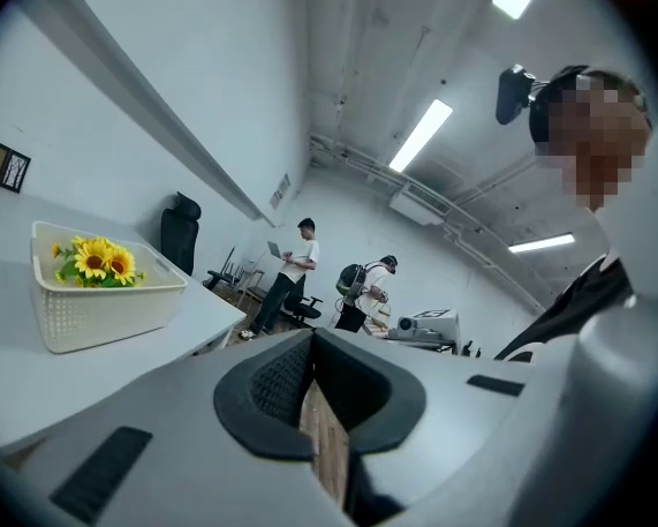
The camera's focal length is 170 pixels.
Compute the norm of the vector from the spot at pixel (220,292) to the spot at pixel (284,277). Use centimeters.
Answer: Close to 92.0 cm.
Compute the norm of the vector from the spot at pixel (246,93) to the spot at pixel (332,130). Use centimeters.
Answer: Close to 164.0 cm.
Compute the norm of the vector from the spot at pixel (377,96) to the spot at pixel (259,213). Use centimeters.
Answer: Close to 220.6 cm.
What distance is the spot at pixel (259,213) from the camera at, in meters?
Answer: Depth: 2.392 m.
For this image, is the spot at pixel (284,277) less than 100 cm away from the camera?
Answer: No.
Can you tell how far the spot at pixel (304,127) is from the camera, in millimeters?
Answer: That's 2041 mm.
